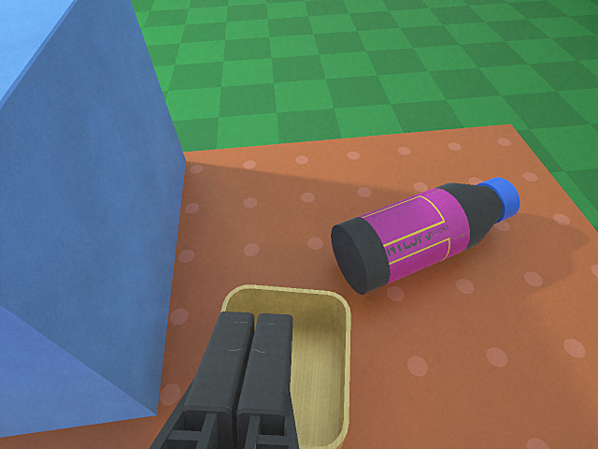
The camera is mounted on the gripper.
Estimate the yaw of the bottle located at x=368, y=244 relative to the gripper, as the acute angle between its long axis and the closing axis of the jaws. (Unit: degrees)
27 degrees
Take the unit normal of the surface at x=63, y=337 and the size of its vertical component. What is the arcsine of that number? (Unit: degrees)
0 degrees
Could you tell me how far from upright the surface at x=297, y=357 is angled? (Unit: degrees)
90 degrees
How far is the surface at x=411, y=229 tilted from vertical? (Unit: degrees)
67 degrees
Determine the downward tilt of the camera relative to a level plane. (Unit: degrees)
50 degrees
